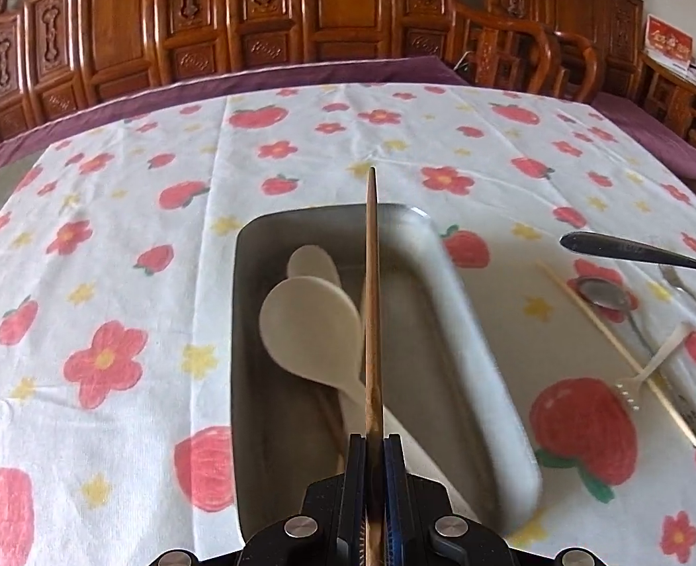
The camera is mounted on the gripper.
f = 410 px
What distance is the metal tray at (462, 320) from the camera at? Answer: 210mm.
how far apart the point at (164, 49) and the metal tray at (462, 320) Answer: Estimated: 1264mm.
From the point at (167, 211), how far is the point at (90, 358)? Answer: roughly 168mm
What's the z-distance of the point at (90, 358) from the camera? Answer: The point at (90, 358) sits about 244mm away.
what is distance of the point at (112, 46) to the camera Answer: That's 966mm.
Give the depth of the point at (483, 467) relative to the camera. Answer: 193mm or so.
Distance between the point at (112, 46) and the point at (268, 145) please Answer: Around 1027mm, point to point.
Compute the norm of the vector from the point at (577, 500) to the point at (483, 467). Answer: That's roughly 61mm.
